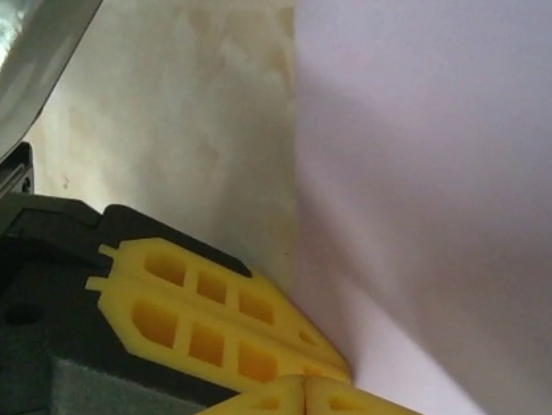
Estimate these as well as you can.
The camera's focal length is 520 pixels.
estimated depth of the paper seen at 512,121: 91 mm
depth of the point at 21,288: 99 mm
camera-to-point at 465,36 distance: 95 mm
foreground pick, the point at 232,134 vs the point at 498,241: the point at 498,241
